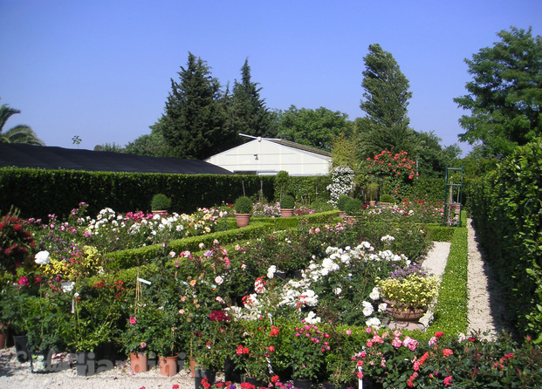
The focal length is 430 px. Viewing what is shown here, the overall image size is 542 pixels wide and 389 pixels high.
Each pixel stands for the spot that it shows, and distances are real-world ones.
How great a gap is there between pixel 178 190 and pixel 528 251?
562 inches

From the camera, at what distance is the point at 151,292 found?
14.3 ft

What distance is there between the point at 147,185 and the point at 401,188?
43.2ft

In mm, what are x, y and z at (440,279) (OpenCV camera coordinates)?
(2796, 1405, 7074)

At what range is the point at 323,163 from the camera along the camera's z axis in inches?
1046

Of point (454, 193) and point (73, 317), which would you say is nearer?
point (73, 317)

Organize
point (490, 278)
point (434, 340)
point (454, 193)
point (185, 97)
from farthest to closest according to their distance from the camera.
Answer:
point (185, 97) → point (454, 193) → point (490, 278) → point (434, 340)

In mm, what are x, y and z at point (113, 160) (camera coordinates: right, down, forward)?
(-6194, -1325, 16891)

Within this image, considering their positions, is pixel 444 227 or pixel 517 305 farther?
pixel 444 227

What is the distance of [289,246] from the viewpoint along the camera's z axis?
7480 millimetres

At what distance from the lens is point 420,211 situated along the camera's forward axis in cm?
1446

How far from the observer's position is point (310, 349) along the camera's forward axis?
11.5 feet

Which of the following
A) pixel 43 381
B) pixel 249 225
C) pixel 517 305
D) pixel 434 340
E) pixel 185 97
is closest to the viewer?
pixel 434 340

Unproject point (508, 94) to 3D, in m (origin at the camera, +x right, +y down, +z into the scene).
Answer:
(13.82, -5.82, 24.94)

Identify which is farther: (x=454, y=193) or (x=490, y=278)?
(x=454, y=193)

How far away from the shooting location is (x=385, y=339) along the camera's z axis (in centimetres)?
336

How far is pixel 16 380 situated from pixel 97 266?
7.51 ft

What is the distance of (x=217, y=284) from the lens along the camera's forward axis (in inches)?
178

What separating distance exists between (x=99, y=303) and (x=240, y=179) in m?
17.1

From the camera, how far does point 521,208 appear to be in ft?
14.4

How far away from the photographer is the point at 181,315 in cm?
401

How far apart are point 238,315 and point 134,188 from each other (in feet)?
36.8

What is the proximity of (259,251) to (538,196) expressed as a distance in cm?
404
